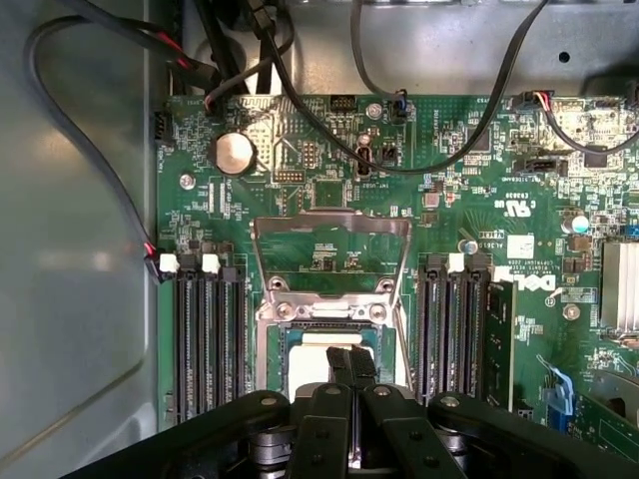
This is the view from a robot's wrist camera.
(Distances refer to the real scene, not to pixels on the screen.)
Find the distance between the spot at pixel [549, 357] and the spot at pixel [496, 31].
6.8 in

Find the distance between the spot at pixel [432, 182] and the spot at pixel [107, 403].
7.1 in

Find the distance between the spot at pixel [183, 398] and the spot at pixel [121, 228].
3.7 in

